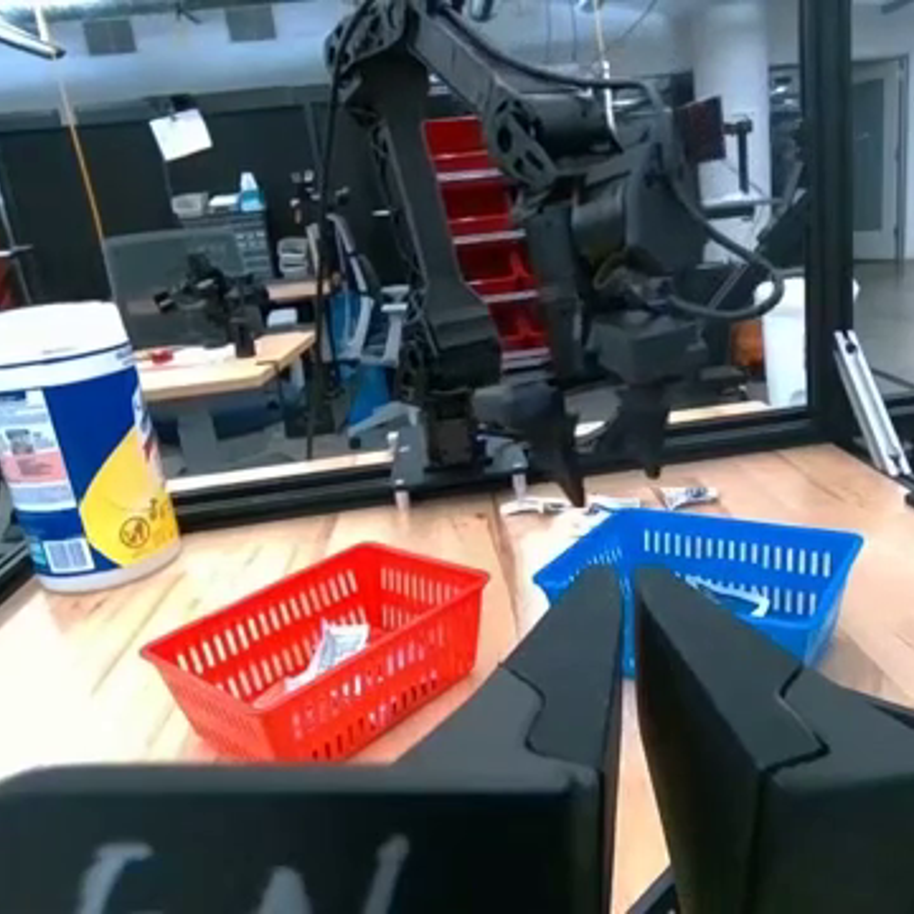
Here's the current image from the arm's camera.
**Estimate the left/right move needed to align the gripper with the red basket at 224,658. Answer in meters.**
Best guess: 0.188 m left.

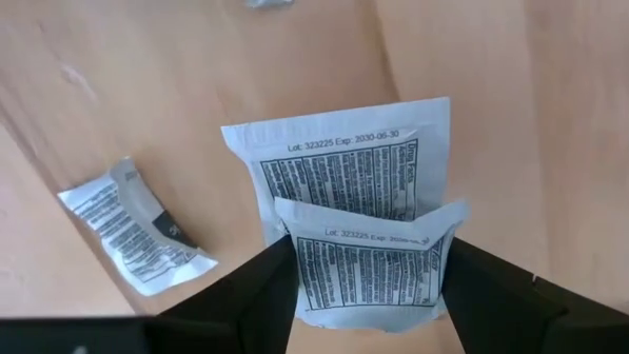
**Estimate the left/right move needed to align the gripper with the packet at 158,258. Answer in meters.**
Best guess: 0.085 m left.

